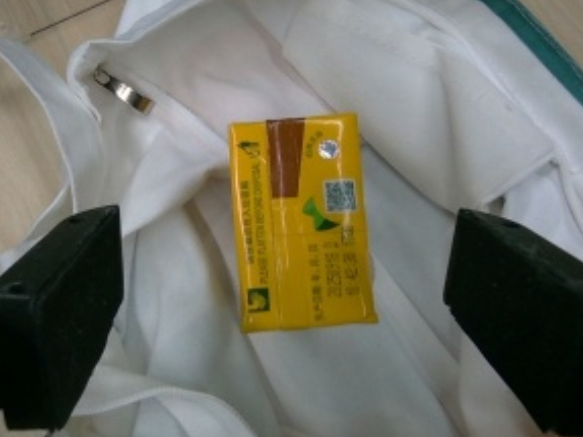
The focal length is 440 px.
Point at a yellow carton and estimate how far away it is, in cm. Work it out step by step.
Location: (293, 155)
Opposite edges: (293, 120), (310, 325)
Span in pixels = √((310 − 293)² + (325 − 120)²) = 206 px
True span ≈ 6.1 cm
Depth = focal length × true span / span in pixels = 440 × 6.1 / 206 = 13.0 cm
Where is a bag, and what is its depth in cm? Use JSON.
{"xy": [382, 37], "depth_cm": 21.7}
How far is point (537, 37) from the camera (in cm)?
19.3
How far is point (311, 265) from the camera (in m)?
0.13
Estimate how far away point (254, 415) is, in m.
0.21
